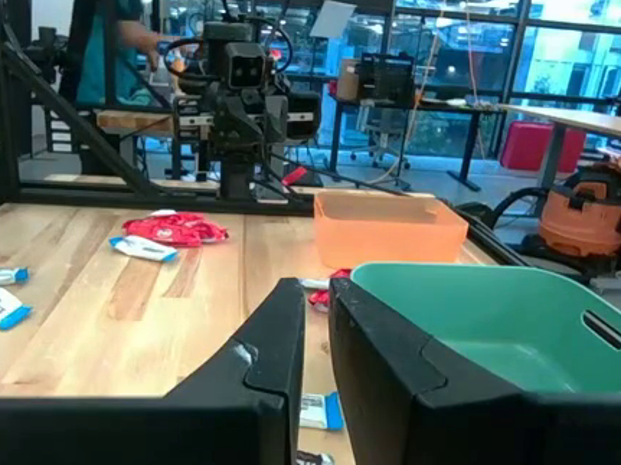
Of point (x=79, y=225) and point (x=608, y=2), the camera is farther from point (x=608, y=2).
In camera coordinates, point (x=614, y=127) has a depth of two hundred fifty-nine centimetres.
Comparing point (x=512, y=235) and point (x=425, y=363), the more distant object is point (x=512, y=235).
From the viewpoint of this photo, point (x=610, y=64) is four hundred eighty centimetres away.
